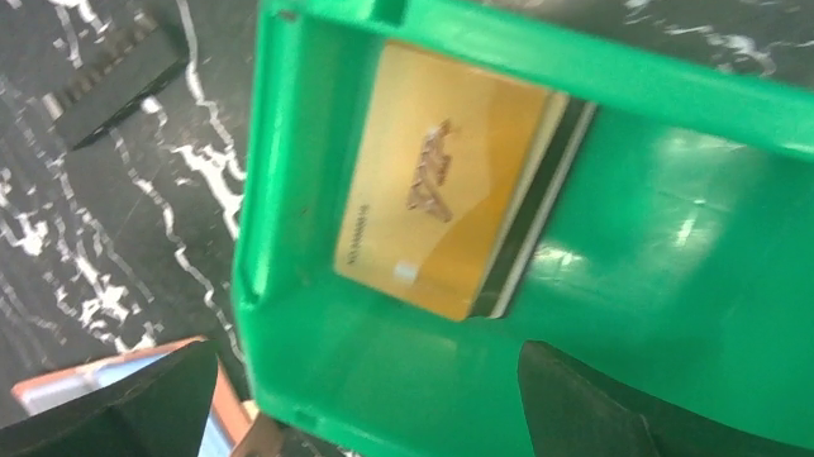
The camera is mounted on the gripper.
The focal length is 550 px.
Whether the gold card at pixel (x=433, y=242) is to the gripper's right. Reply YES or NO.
YES

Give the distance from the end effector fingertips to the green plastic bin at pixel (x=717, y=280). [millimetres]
120 millimetres

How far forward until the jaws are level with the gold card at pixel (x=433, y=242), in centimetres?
5 centimetres

